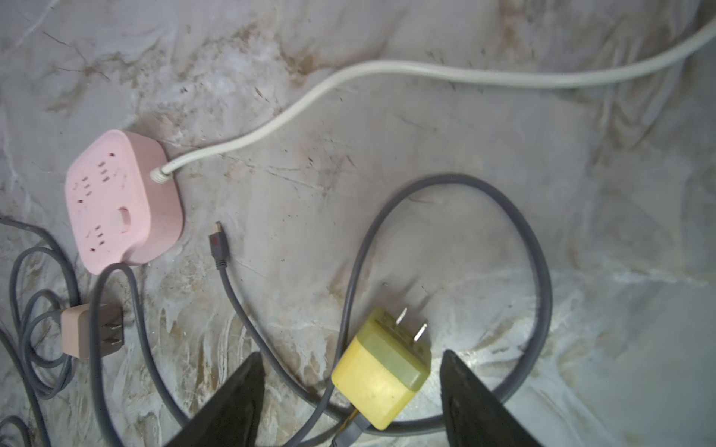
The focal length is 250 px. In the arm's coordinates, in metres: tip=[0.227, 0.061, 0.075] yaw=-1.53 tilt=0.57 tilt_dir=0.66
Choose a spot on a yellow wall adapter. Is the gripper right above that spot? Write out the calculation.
Yellow wall adapter: at (381, 371)
Where the gripper would land: (386, 315)
Gap right in the image ~ 0.000 m
Gap up in the image ~ -0.025 m
Image right, in the arm's axes = (cos(yaw), sin(yaw)) = (cos(-1.53), sin(-1.53)) = (0.041, -0.999)
Image up, in the arm's axes = (-sin(yaw), cos(yaw)) = (0.999, 0.041)
Move = gap right * image right + gap up * image up = 0.000 * (0.041, -0.999) + (-0.025) * (0.999, 0.041) = (-0.025, -0.001) m
New position = tip + move = (0.227, 0.061) + (-0.025, -0.001) = (0.202, 0.060) m
Distance to move = sqrt((-0.025)**2 + (-0.001)**2) = 0.025 m
Lined up (within 0.02 m)? 0.025 >= 0.02, so no
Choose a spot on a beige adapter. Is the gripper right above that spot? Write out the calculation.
Beige adapter: at (79, 330)
Where the gripper would land: (386, 315)
Gap right in the image ~ -0.270 m
Gap up in the image ~ -0.040 m
Image right, in the arm's axes = (cos(yaw), sin(yaw)) = (cos(-1.53), sin(-1.53)) = (0.041, -0.999)
Image up, in the arm's axes = (-sin(yaw), cos(yaw)) = (0.999, 0.041)
Move = gap right * image right + gap up * image up = -0.270 * (0.041, -0.999) + (-0.040) * (0.999, 0.041) = (-0.051, 0.268) m
New position = tip + move = (0.227, 0.061) + (-0.051, 0.268) = (0.176, 0.329) m
Distance to move = sqrt((-0.051)**2 + 0.268**2) = 0.273 m
Lined up (within 0.02 m)? 0.273 >= 0.02, so no
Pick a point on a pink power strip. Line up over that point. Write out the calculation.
Pink power strip: at (120, 201)
Where the gripper would land: (386, 315)
Gap right in the image ~ -0.207 m
Gap up in the image ~ 0.064 m
Image right, in the arm's axes = (cos(yaw), sin(yaw)) = (cos(-1.53), sin(-1.53)) = (0.041, -0.999)
Image up, in the arm's axes = (-sin(yaw), cos(yaw)) = (0.999, 0.041)
Move = gap right * image right + gap up * image up = -0.207 * (0.041, -0.999) + 0.064 * (0.999, 0.041) = (0.055, 0.209) m
New position = tip + move = (0.227, 0.061) + (0.055, 0.209) = (0.282, 0.270) m
Distance to move = sqrt(0.055**2 + 0.209**2) = 0.216 m
Lined up before the move (within 0.02 m)? 0.216 >= 0.02, so no
